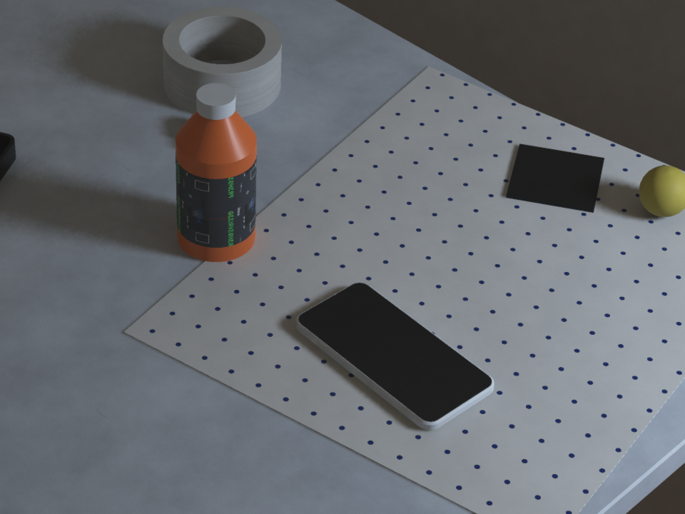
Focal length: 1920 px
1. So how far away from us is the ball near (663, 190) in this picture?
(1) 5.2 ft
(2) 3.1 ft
1
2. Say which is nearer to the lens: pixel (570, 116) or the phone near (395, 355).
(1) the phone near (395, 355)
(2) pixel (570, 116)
1
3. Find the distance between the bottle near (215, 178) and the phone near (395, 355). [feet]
0.6 ft
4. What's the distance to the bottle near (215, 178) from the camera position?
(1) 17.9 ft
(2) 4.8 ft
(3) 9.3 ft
2
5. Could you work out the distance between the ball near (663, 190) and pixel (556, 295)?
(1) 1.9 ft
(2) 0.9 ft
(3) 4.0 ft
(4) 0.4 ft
4
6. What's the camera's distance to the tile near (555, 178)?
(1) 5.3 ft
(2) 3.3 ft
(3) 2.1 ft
1
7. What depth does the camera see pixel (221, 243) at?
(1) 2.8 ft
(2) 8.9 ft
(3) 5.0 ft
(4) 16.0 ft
3
